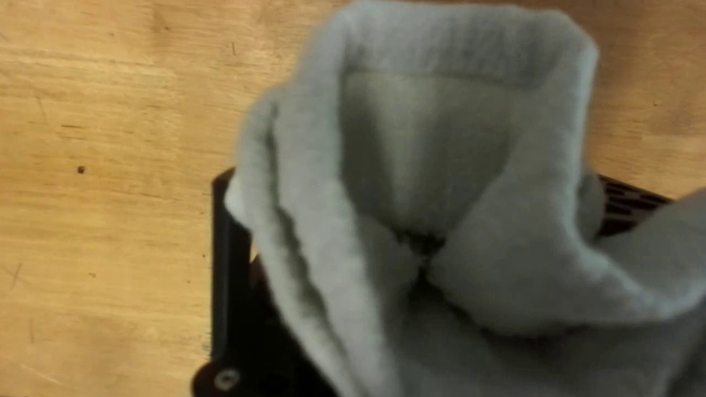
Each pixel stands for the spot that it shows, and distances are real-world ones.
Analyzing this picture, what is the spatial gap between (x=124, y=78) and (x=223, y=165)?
6.8cm

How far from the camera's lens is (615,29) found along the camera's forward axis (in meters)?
0.206

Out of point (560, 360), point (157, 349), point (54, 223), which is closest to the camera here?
point (560, 360)

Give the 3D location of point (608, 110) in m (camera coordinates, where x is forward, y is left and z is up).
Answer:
(0.216, -0.136, 0.049)

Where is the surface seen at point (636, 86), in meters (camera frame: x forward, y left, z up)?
(0.213, -0.148, 0.060)

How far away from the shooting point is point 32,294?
0.826 feet

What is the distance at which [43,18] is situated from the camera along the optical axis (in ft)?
0.686

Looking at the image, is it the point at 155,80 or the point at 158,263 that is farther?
the point at 158,263

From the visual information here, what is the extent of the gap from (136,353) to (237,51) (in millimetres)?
201

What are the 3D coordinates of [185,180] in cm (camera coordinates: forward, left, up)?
(23.1, 9.6, 1.2)

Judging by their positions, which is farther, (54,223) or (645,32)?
(54,223)

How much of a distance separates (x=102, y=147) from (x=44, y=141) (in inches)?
1.27

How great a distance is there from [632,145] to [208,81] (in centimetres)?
23.2

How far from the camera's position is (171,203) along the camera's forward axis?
234 millimetres

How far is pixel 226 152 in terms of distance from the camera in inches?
8.88

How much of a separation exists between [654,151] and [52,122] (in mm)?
331

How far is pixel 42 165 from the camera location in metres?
0.230

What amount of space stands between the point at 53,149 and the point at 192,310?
0.121 metres

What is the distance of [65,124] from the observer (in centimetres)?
22.3

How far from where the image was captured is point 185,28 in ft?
0.687

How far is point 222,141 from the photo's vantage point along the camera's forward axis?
0.224 meters

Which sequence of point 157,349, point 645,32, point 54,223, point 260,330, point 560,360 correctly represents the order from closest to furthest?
point 560,360 → point 260,330 → point 645,32 → point 54,223 → point 157,349
